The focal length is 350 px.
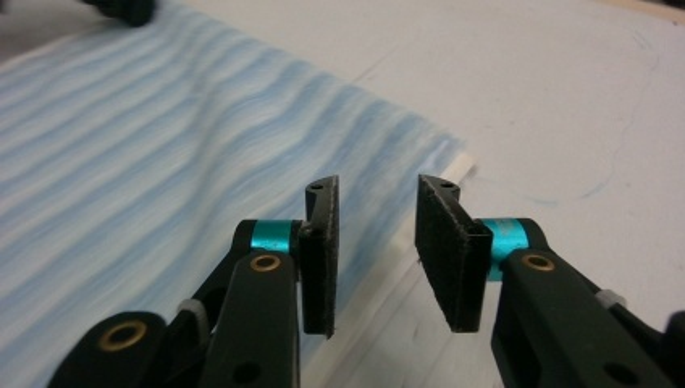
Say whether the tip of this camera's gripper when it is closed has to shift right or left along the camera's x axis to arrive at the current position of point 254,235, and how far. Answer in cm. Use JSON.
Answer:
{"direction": "left", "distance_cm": 2.9}

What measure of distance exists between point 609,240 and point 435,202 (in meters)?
0.101

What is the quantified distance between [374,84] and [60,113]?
0.175m

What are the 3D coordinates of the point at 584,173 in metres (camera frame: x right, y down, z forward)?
(0.111, -0.009, 0.160)

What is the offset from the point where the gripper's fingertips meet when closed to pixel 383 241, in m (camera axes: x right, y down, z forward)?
(0.008, 0.013, 0.029)

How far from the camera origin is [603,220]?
14.5cm

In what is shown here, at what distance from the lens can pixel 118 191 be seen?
0.523 ft

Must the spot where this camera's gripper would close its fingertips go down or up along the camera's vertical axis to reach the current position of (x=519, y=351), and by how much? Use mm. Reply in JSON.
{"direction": "down", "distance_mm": 22}

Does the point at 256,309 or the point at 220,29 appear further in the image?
the point at 220,29

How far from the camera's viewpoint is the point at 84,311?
0.417 ft

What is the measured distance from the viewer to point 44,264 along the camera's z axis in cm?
13.9

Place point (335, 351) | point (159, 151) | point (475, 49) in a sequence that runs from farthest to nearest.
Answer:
point (475, 49), point (159, 151), point (335, 351)

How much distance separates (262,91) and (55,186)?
0.363ft

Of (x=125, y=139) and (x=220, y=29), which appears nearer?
(x=125, y=139)

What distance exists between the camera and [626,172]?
0.160 meters

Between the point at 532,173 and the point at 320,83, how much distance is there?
0.399ft

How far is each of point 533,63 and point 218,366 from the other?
0.234 m

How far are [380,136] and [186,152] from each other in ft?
0.316

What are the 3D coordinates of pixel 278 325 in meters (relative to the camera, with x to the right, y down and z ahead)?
(-0.010, 0.020, 0.054)

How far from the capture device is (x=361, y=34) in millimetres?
234

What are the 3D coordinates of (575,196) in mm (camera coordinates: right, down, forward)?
(102, 1, 153)

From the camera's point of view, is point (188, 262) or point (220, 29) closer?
point (188, 262)

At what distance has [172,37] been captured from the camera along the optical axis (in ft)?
0.779

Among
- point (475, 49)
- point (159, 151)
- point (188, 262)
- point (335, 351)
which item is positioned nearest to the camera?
point (335, 351)

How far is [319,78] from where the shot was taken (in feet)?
0.676

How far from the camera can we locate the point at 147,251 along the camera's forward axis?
5.55 inches

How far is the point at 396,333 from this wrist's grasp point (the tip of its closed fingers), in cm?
4.4
